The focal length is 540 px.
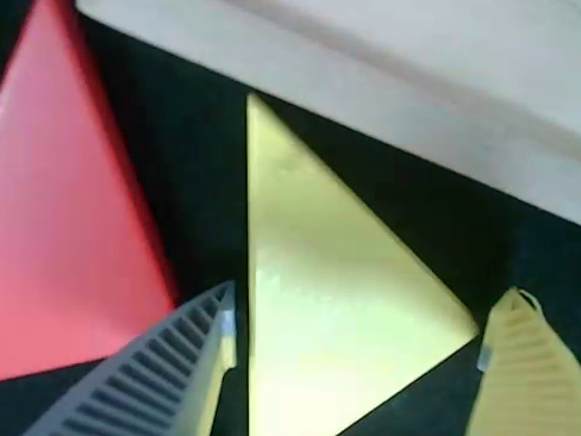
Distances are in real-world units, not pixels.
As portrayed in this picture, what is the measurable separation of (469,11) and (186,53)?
4.7 cm

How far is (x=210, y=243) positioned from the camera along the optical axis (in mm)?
113

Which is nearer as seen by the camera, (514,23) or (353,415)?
(514,23)

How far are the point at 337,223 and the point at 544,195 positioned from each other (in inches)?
1.52

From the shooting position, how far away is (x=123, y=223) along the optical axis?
10.4 cm

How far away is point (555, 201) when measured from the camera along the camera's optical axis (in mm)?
105

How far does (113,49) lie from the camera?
9.4 centimetres

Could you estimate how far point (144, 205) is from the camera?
106 millimetres

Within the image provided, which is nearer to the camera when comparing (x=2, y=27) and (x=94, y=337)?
(x=2, y=27)

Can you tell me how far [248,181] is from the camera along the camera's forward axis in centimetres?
10.6

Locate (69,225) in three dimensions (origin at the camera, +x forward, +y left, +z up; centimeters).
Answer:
(10.3, 4.3, -0.1)

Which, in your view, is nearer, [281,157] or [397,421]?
[281,157]

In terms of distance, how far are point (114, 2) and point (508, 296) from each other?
9.6 cm

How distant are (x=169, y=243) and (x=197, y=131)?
26mm

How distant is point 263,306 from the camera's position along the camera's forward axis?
11.4 cm

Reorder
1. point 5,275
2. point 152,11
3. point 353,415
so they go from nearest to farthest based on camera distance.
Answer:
point 152,11 → point 5,275 → point 353,415

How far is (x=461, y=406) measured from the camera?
137 millimetres

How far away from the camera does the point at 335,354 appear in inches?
4.74

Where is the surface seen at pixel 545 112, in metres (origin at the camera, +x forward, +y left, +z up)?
(0.100, -0.046, 0.019)

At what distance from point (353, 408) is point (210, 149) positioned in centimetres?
7.0

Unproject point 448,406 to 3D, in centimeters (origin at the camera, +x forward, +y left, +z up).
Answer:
(13.6, -3.9, -4.6)

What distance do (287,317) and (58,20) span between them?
0.232ft

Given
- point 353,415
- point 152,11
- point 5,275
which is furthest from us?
point 353,415
